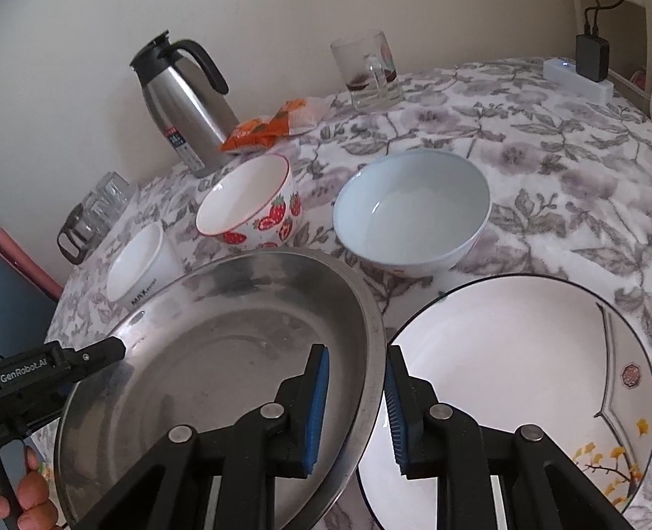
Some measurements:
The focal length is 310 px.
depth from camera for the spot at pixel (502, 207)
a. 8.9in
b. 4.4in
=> a
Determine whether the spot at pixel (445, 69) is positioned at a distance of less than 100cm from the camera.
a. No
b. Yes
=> b
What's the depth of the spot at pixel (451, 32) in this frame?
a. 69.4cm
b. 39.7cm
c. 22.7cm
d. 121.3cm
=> b
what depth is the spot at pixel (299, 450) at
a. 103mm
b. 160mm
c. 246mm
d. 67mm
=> d
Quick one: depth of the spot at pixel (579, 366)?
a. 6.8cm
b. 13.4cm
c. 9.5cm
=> b
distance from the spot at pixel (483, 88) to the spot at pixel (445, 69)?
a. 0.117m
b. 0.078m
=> a
